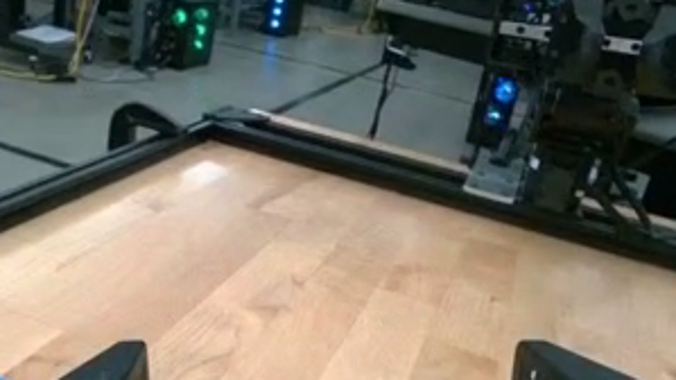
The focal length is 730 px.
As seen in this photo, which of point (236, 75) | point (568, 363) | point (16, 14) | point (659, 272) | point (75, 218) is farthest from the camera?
point (236, 75)

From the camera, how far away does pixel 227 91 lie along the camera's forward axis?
4512mm

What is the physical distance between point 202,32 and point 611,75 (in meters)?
4.63

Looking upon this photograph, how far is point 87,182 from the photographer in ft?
1.95

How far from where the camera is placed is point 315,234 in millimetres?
612

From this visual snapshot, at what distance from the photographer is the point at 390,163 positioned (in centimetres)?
80.5

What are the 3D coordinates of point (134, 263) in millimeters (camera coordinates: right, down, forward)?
(-142, 51, 496)

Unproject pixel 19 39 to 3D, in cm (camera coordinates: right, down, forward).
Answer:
(-186.7, -87.9, 416.4)

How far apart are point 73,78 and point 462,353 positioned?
4187 millimetres

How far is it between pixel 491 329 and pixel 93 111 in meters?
3.50

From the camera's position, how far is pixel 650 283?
0.66 m

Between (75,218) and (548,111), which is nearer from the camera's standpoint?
(75,218)

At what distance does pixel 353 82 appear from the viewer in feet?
16.10

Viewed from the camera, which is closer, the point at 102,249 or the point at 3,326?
the point at 3,326

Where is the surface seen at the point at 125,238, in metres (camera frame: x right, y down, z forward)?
(-0.159, 0.036, 0.531)

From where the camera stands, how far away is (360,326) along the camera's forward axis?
1.575 feet

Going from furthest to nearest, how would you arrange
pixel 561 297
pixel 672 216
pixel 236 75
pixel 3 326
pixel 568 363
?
pixel 236 75, pixel 672 216, pixel 561 297, pixel 3 326, pixel 568 363

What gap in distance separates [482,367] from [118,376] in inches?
15.95

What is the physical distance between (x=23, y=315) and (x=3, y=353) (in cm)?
4.0

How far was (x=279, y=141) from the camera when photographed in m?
0.79

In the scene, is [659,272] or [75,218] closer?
[75,218]

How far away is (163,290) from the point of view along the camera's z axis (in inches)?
18.53

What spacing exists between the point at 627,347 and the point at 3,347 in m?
0.41
